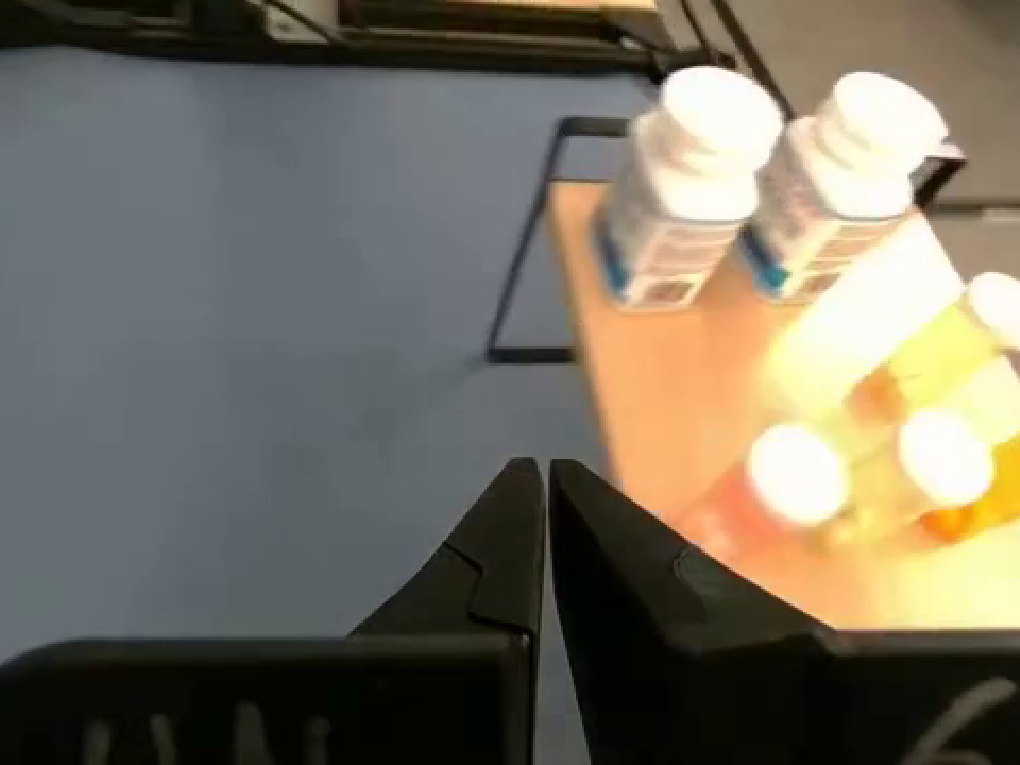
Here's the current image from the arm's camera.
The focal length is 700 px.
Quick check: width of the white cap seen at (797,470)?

2.6 cm

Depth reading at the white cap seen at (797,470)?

17.8 cm

